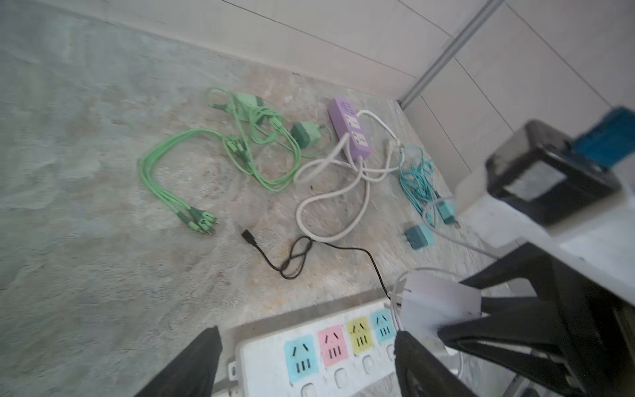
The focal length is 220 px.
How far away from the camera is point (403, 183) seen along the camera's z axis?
52.3 cm

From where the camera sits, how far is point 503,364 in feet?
0.491

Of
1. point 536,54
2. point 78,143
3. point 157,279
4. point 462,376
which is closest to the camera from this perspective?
point 157,279

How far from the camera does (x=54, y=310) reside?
0.629 feet

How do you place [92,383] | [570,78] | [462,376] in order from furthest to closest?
1. [570,78]
2. [462,376]
3. [92,383]

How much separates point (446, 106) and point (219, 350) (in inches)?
32.71

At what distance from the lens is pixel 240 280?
0.272m

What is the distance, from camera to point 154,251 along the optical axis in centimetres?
24.5

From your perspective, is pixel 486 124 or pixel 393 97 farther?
pixel 393 97

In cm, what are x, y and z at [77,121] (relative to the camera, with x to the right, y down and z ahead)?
(-27.8, -10.3, 26.9)

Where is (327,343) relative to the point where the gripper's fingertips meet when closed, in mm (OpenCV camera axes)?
(25, 91, 161)

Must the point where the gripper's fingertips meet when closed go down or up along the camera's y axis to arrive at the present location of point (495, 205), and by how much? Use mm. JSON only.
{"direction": "up", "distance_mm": 53}

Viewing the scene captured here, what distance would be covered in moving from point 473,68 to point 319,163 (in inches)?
22.08

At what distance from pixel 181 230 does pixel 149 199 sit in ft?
0.165

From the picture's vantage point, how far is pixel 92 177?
0.818 feet

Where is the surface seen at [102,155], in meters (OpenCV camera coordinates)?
(-0.244, -0.063, 0.264)

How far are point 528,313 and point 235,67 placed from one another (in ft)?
1.731

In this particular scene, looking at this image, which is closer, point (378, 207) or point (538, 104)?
point (378, 207)

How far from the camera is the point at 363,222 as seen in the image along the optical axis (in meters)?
0.413

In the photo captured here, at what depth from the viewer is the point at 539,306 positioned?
0.400 ft

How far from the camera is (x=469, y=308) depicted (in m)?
0.159

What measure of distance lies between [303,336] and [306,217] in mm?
164

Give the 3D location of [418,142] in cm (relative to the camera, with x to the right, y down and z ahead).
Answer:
(34.4, -19.8, 68.0)

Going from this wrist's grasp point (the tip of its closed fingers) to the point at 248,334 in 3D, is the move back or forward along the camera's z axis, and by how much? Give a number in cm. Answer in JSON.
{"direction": "forward", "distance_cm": 15.6}

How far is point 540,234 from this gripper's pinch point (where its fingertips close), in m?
0.111

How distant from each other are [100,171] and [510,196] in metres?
0.364

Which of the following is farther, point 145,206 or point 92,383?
point 145,206
